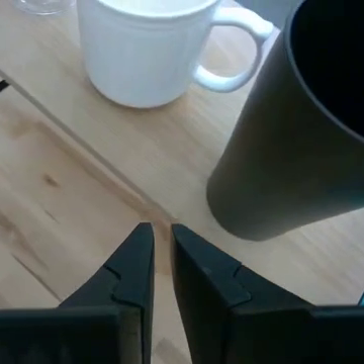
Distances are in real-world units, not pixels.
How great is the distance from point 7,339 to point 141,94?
196 millimetres

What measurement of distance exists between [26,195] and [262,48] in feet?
0.93

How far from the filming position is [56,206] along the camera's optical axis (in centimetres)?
35.0

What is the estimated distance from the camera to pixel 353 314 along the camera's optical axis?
39 mm

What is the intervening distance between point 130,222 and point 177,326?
0.12m

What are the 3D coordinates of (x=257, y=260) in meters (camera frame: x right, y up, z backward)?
(0.047, -0.050, -0.216)

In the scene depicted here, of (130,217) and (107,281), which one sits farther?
(130,217)

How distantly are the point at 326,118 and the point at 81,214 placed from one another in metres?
0.30

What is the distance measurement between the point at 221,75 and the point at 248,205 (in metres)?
0.13

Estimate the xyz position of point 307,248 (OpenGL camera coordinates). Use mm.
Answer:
(80, -43, -226)

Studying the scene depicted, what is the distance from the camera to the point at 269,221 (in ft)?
0.59

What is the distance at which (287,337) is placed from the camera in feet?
0.15

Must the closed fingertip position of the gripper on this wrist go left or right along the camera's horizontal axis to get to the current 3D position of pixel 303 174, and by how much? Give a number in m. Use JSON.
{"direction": "right", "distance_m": 0.048}

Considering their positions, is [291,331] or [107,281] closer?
[291,331]

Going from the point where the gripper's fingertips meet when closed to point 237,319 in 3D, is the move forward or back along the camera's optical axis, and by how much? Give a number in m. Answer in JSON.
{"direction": "back", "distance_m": 0.049}

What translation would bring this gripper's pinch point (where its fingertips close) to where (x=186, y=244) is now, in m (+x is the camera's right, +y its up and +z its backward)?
(0.005, 0.002, 0.018)

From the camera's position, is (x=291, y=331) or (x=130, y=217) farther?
(x=130, y=217)

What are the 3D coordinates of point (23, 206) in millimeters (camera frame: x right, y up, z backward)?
(-174, -27, -343)

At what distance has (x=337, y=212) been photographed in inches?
5.88

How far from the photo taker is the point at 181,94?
237 mm

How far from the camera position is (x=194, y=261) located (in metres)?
0.08

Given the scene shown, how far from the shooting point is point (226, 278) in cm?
7.2

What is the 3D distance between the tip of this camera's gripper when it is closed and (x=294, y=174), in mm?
55

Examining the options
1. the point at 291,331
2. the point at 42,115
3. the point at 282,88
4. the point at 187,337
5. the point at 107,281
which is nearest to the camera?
the point at 291,331

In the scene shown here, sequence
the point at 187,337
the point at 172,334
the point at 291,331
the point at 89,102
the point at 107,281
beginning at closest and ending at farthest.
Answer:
the point at 291,331
the point at 107,281
the point at 187,337
the point at 89,102
the point at 172,334

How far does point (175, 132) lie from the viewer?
0.788 ft

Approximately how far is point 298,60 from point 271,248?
0.12 metres
